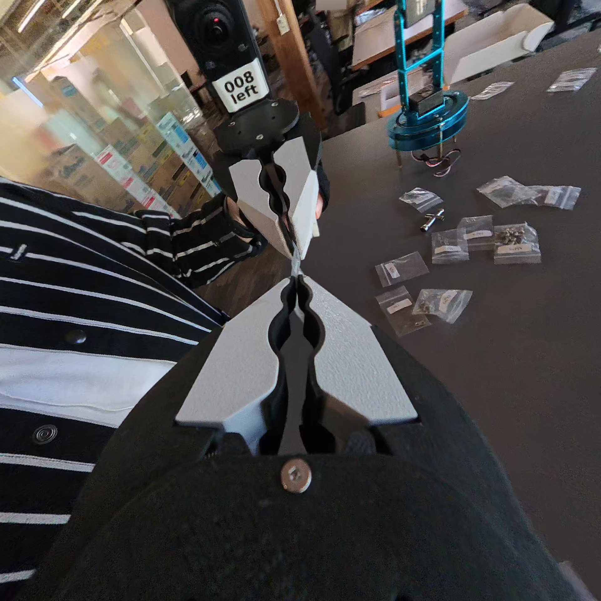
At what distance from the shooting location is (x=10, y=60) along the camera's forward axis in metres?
2.368

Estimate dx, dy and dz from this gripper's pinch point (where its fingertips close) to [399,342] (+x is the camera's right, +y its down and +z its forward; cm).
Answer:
(11.7, 6.2, 14.1)

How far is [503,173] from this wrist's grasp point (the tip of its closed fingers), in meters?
0.408

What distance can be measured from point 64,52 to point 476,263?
3.450 m

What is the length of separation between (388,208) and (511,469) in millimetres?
374

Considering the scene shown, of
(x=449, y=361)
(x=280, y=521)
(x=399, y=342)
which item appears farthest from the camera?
(x=399, y=342)

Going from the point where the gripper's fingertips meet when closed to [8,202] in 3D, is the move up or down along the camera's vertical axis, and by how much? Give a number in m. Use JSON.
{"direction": "up", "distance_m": 0.081}

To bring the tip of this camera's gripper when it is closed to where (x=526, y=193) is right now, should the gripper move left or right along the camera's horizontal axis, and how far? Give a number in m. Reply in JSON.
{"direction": "right", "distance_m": 0.298}

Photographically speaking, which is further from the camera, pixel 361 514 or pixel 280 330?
pixel 280 330

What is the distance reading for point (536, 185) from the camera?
334 millimetres

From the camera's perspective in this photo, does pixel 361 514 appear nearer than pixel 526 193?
Yes

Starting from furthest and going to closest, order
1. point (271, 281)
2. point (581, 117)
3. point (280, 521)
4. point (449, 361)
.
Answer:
point (271, 281)
point (581, 117)
point (449, 361)
point (280, 521)

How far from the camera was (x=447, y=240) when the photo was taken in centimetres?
34.5

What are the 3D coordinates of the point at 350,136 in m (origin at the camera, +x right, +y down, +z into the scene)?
(0.127, -0.416, 0.640)

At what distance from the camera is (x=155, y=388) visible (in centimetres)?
7.2

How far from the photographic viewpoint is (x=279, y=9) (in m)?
2.515

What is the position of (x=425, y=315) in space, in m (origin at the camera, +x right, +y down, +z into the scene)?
(0.147, 0.018, 0.298)

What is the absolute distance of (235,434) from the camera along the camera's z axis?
0.061 meters

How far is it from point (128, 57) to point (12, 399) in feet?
12.577

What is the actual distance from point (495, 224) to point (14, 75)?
12.905 ft

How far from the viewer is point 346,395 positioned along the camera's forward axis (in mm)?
70

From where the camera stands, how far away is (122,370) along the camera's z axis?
24.4 centimetres

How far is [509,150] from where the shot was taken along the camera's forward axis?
0.391m

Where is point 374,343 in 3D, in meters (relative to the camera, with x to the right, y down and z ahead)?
(0.026, 0.015, 0.087)

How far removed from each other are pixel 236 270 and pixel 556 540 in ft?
7.646

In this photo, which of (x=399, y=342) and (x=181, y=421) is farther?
(x=399, y=342)

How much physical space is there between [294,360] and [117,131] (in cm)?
315.2
